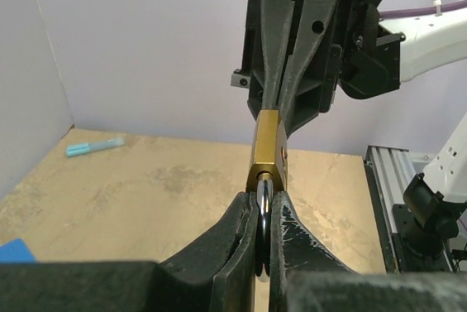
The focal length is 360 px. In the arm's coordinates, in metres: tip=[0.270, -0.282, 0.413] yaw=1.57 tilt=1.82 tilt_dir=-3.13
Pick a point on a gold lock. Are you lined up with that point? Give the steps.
Gold lock: pixel (268, 156)
Going straight down, the gripper lands at: (266, 200)
Offset right in the image ~ 0.000 m
Offset up in the image ~ 0.005 m
Image right, in the arm's axes = (cos(yaw), sin(yaw)) = (cos(1.57), sin(1.57)) = (0.001, 1.000)
Image up, in the arm's axes = (-sin(yaw), cos(yaw)) = (-1.000, 0.001)
Move = offset right * image right + offset up * image up = 0.000 * (0.001, 1.000) + 0.005 * (-1.000, 0.001) = (-0.005, 0.000) m
New position = tip + move = (0.270, -0.282) + (-0.005, 0.000) = (0.265, -0.282) m
Length of the move = sqrt((-0.005)**2 + 0.000**2) = 0.005 m
Lined up (within 0.02 m)? 0.005 < 0.02, so yes
